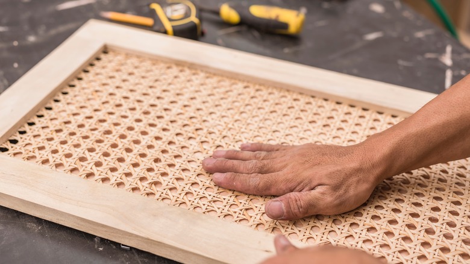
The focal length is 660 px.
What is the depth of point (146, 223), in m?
0.67
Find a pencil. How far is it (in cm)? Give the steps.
Location: (128, 18)
Edge pixels: (99, 13), (153, 22)
Size in pixels = √((153 − 99)² + (22 − 13)²) = 55 px
Physical size ≈ 8.5 cm
Distance = focal length × physical size ÷ size in pixels = 660 × 8.5 ÷ 55 = 102.0 cm
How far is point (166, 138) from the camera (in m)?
0.78
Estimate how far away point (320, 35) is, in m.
1.04
